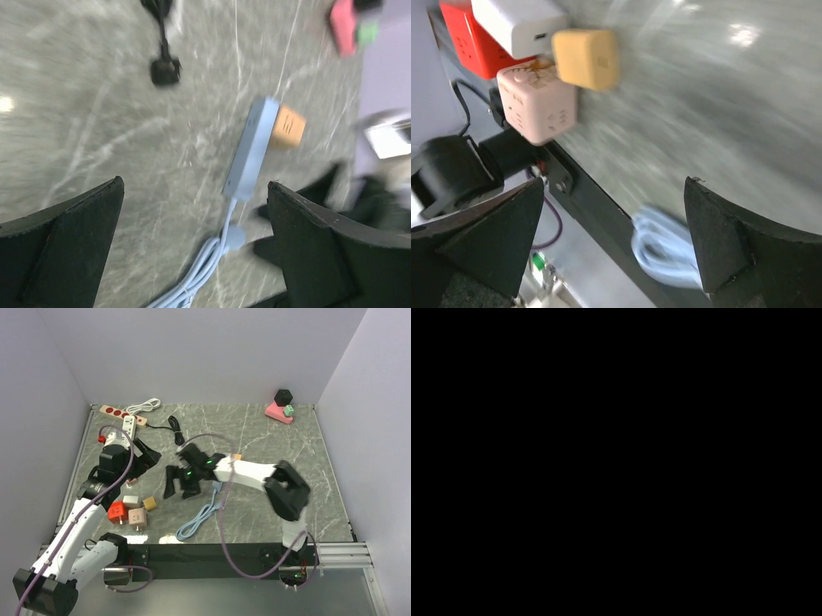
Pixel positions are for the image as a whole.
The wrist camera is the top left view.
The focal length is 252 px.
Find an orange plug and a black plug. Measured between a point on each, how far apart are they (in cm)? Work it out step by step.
Orange plug: pixel (287, 127), depth ≈ 40.9 cm
Black plug: pixel (165, 70), depth ≈ 30.9 cm
Difference in the image plane ≈ 19.2 cm
Depth difference = 40.9 - 30.9 = 10.0 cm
Straight-line distance = sqrt(difference in the image plane^2 + depth difference^2) = sqrt(19.2^2 + 10.0^2) = 21.6 cm
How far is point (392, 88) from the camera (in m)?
0.698
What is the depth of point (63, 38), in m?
0.257
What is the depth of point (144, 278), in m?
0.327
